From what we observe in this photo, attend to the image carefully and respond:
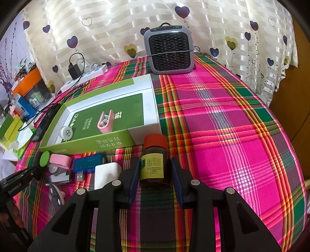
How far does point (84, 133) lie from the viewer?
199 millimetres

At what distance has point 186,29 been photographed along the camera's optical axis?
0.19 meters

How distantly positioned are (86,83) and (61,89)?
0.19m

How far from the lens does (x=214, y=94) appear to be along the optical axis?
208mm

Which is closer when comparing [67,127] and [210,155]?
[210,155]

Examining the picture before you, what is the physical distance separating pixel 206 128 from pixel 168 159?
0.08 meters

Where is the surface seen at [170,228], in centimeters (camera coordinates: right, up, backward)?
(1.6, -9.9, -8.8)

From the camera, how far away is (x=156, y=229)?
0.09 meters

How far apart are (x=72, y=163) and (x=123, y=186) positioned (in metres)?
0.14

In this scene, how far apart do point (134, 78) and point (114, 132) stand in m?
0.14

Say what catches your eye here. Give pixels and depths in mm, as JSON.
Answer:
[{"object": "grey fan heater", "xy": [169, 53], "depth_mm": 240}, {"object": "brown bottle", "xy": [155, 165], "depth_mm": 103}, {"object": "white charger", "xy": [106, 174], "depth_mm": 122}, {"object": "green open box", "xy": [93, 144], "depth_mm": 152}]

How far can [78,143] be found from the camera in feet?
0.48

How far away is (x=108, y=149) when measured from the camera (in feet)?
0.53

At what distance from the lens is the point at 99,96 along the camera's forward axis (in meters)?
0.25

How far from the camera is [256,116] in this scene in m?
0.15

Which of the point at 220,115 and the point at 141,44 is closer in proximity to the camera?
the point at 220,115

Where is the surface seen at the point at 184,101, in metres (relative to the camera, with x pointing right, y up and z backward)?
(0.055, 0.051, -0.204)
